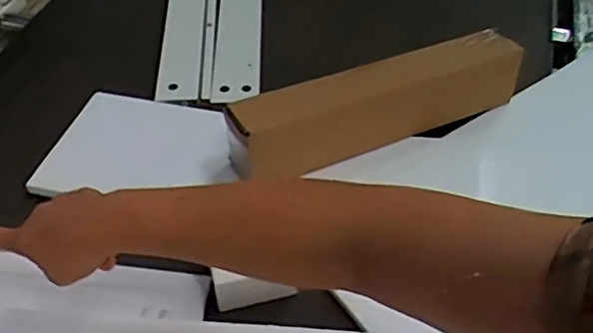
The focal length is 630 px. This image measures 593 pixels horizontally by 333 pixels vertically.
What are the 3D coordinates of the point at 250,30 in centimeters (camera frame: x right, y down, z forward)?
(-8.1, -23.8, 110.6)

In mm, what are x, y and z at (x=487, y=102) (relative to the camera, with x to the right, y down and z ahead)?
(250, -84, 828)

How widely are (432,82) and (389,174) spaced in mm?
142

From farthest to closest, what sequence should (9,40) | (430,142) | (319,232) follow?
(9,40)
(430,142)
(319,232)

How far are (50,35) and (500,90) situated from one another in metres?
0.76

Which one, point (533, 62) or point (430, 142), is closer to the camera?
point (430, 142)

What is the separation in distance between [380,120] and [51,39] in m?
0.64

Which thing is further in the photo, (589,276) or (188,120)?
(188,120)

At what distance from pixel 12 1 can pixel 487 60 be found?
0.91 metres

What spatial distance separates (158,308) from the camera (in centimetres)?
70.2

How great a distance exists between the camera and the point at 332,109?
75.6cm

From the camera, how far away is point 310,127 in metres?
0.76

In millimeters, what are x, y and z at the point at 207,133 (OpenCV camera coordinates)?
(-128, -48, 908)

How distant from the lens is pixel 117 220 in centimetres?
45.3

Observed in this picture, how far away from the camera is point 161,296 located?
713mm

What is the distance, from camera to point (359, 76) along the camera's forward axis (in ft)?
2.45

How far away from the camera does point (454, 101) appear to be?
800 mm

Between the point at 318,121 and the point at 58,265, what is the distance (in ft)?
1.19

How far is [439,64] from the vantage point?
78.0 centimetres

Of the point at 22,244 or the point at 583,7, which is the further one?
the point at 583,7

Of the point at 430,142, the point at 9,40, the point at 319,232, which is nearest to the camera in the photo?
the point at 319,232

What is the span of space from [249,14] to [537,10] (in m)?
0.49

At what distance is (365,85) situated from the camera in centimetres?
75.0
